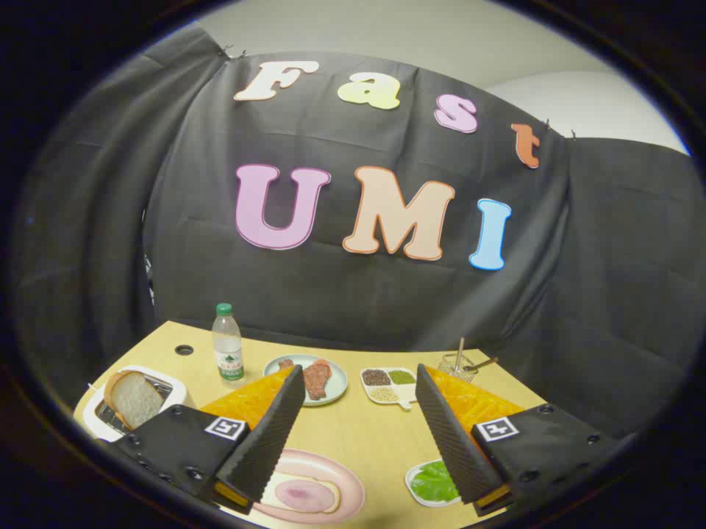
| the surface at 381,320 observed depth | 33.7 in |
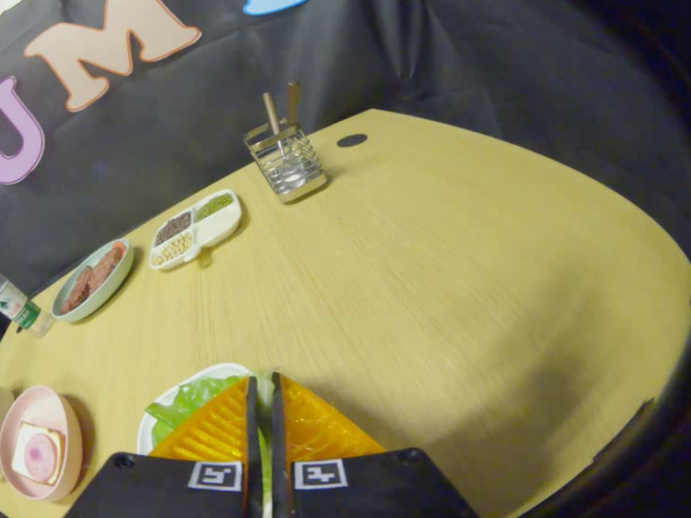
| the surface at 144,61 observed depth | 16.9 in |
